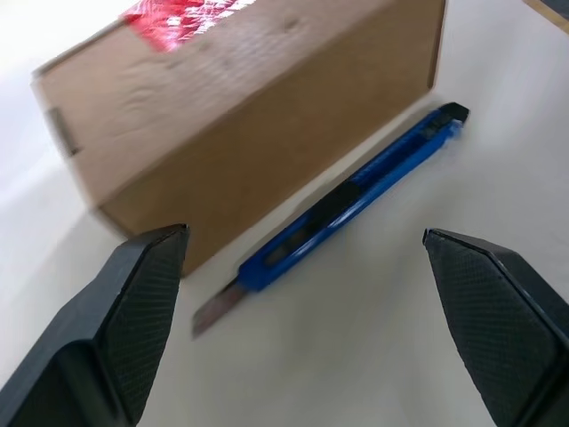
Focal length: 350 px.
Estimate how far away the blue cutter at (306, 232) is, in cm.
14.5
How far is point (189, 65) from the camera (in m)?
0.118
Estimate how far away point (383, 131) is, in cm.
15.9
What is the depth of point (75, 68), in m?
0.141
